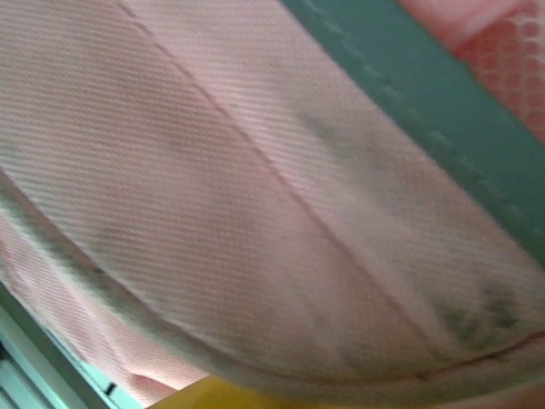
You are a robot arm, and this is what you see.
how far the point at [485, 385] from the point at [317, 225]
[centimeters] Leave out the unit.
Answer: 3.6
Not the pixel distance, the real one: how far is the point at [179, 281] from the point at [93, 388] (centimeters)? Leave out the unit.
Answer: 21.8
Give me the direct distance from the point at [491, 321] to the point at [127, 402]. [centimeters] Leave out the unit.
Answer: 22.7
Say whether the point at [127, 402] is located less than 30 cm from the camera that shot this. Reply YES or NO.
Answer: YES
